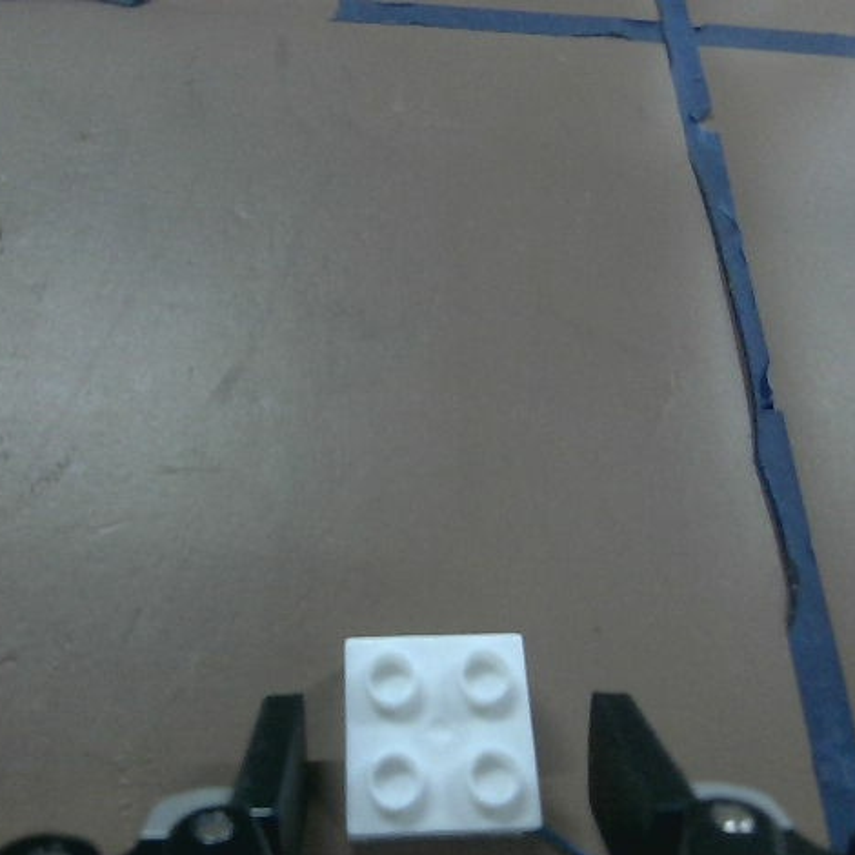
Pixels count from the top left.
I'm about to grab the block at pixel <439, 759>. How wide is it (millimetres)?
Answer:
31mm
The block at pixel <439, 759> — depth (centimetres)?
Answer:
13.7cm
